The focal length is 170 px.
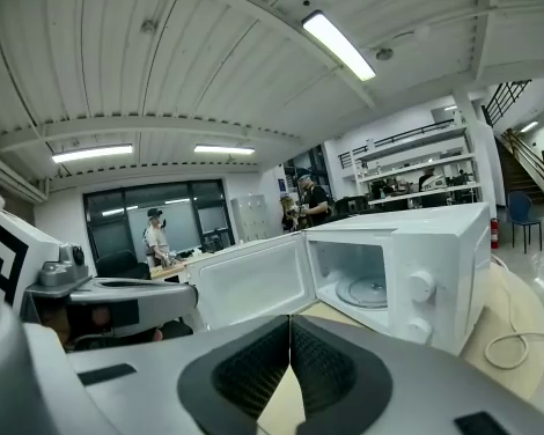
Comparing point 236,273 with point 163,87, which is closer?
point 236,273

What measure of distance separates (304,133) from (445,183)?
302.3 cm

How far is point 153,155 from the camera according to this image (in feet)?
10.668

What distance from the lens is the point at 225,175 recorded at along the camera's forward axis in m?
4.658

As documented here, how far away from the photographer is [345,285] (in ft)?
1.682

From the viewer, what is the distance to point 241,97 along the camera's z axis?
7.596 feet

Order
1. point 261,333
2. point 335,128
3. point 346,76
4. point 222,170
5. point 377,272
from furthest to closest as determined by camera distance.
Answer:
point 222,170 > point 335,128 > point 346,76 > point 377,272 > point 261,333

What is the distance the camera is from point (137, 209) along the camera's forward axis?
363.9 cm

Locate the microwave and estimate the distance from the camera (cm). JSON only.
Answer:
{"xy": [388, 267], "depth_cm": 26.2}

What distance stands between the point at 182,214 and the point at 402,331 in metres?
4.815

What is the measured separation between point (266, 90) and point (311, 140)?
6.522 feet

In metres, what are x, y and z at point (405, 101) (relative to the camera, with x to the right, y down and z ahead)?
(2.321, -2.147, 2.324)

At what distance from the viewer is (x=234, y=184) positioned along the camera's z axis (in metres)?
4.822

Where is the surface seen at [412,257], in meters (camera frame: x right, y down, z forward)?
(0.185, 0.052, 0.187)

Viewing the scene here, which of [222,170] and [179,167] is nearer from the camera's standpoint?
[179,167]

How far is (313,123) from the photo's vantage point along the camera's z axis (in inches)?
134.47

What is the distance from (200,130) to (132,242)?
9.626ft

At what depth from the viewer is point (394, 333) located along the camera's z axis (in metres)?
0.252
